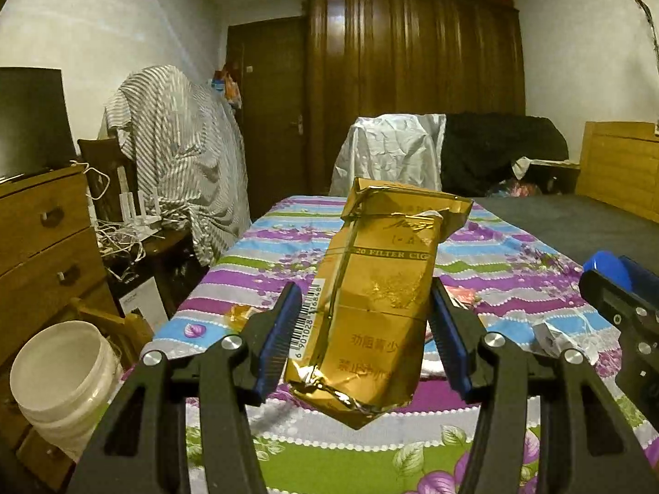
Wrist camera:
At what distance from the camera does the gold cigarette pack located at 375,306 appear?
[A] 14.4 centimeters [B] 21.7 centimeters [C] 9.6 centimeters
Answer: C
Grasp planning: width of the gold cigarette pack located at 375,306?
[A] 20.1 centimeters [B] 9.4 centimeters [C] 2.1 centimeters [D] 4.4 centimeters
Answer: D
